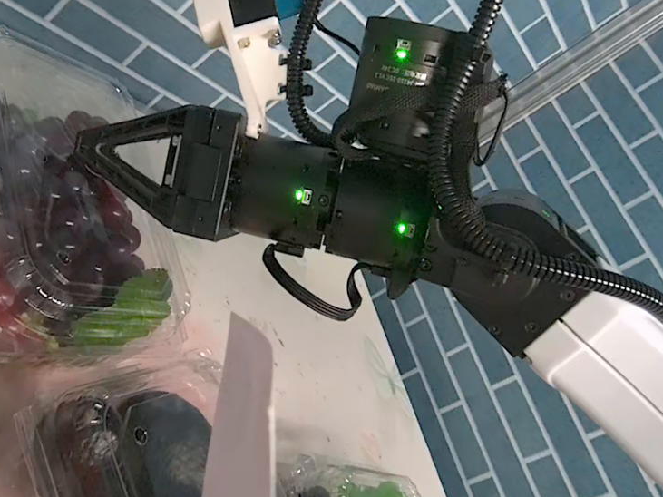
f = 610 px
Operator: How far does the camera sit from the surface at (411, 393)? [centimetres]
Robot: 88.5 centimetres
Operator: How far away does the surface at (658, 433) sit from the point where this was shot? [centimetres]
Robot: 29.0 centimetres
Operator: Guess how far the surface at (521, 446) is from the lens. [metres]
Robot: 0.793 metres
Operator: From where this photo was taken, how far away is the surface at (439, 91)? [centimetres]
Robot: 28.3 centimetres
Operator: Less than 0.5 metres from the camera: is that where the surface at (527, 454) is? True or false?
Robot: False
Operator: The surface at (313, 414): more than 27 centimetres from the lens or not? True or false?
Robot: True
